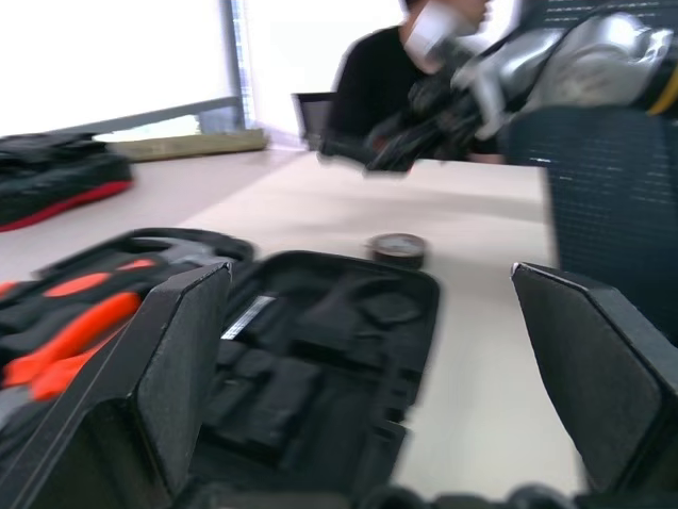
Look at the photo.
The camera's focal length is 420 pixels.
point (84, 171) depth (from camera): 20 inches.
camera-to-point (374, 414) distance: 7 inches.
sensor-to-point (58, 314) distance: 10 inches.
